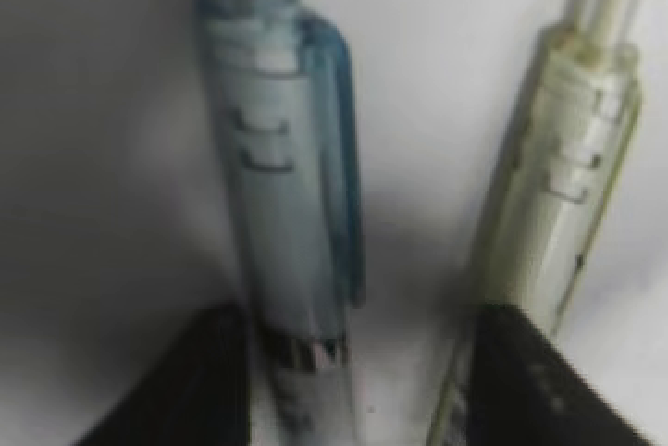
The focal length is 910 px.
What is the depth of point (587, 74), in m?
0.102
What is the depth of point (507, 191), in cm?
11.3
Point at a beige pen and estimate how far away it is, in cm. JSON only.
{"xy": [559, 163], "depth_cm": 10.7}
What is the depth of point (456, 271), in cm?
12.1
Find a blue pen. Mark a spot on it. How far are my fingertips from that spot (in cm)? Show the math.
Where the fingertips would meet: at (354, 365), depth ~ 12.0 cm
Blue pen: at (285, 254), depth ~ 10.0 cm
Forward = object depth - fingertip depth = 10.0 - 12.0 = -2.0 cm
Right of the fingertips ~ -0.8 cm
Down from the fingertips ~ -1.8 cm
Distance = sqrt(forward**2 + right**2 + down**2) = sqrt((-2.0)**2 + (-0.8)**2 + (-1.8)**2) = 2.8 cm
